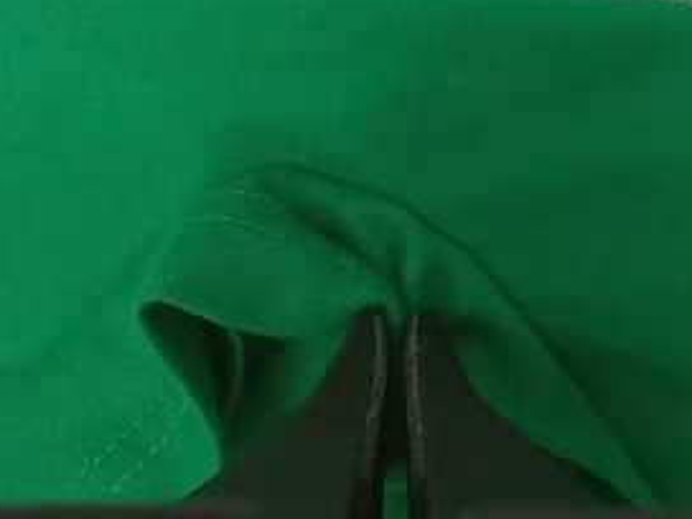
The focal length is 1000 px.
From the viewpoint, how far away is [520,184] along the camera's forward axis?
141 mm

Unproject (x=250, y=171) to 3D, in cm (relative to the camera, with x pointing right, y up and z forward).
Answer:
(-1.5, 1.4, 15.6)

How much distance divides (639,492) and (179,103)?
0.299ft

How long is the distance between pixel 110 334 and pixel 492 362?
0.227ft

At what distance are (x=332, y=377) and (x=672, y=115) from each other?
0.06m

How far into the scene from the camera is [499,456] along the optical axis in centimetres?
9.1

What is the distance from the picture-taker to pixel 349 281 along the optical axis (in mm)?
147

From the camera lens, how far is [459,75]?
0.14 metres

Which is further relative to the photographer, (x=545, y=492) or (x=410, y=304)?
(x=410, y=304)

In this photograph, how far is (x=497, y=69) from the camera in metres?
0.14

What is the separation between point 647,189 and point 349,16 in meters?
0.05

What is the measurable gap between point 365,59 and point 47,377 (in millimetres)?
88

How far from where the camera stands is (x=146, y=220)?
16.7 cm

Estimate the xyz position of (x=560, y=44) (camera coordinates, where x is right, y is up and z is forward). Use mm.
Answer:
(29, 29, 130)

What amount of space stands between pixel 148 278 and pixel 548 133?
6.5cm

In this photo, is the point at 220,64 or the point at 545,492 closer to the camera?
the point at 545,492

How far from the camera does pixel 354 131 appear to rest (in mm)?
147

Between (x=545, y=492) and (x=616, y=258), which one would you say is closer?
(x=545, y=492)

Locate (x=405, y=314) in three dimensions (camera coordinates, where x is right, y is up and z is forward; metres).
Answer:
(0.009, -0.008, 0.147)

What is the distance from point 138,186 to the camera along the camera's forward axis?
165 millimetres

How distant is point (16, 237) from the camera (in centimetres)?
17.8
